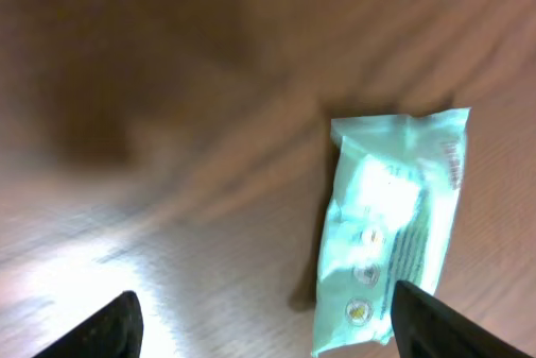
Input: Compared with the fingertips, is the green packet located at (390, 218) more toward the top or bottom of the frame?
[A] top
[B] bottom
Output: A
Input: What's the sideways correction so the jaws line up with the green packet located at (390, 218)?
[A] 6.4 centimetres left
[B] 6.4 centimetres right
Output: B
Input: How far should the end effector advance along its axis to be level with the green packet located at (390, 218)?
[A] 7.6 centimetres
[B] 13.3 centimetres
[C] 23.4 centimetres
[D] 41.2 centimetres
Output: A
